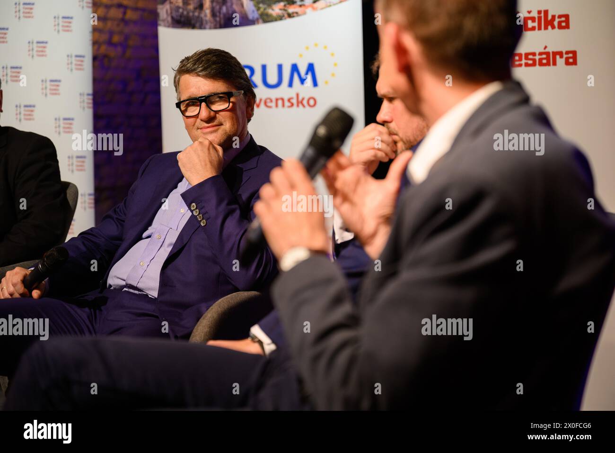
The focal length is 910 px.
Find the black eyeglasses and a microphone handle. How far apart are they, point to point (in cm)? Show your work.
Black eyeglasses: at (208, 101), depth ≈ 196.9 cm
Microphone handle: at (255, 227), depth ≈ 122.2 cm
Difference across the image ≈ 30.8 cm
Depth difference = 196.9 - 122.2 = 74.7 cm
Distance = √(difference across the image² + depth difference²) = √(30.8² + 74.7²) = 80.8 cm
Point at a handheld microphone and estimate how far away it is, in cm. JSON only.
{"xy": [311, 164], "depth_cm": 124.9}
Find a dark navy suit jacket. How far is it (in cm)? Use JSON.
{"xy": [194, 243], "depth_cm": 181.4}
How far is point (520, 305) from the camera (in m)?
1.03
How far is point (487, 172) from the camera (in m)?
1.02
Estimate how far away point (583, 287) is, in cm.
105.4
